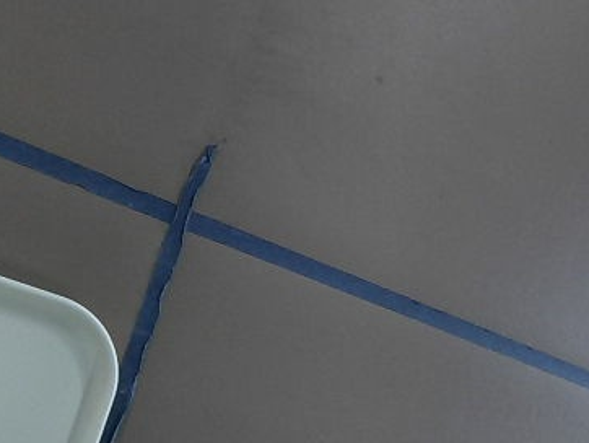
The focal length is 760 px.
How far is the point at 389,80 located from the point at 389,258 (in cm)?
9.6

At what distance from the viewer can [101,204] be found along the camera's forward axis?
339 mm

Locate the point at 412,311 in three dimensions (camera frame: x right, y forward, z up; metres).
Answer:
(0.063, 0.403, -0.048)

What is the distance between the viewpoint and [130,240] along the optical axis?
13.47 inches

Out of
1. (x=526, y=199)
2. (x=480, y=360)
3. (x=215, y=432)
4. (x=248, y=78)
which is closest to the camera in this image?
(x=215, y=432)

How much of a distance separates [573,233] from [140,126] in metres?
0.267

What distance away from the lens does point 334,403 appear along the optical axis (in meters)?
0.376

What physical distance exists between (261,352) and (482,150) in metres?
0.177

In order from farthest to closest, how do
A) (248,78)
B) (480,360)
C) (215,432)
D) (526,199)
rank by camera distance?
1. (526,199)
2. (480,360)
3. (248,78)
4. (215,432)

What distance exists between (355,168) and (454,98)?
79 millimetres

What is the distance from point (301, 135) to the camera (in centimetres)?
38.7

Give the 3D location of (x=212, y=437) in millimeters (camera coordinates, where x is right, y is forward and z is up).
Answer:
(-38, 347, -101)

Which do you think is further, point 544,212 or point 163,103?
point 544,212

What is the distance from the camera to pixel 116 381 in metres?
0.322

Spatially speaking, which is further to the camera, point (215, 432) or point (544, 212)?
point (544, 212)

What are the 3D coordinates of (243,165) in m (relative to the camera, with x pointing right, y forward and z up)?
(-0.025, 0.371, 0.027)

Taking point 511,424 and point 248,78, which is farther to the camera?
point 511,424

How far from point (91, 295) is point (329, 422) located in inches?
5.27

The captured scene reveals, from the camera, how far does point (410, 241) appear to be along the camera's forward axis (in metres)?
0.408

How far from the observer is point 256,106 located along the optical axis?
14.88 inches

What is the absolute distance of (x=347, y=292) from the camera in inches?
15.25

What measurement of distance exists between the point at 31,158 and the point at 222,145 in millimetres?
89

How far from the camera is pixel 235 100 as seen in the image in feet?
1.226
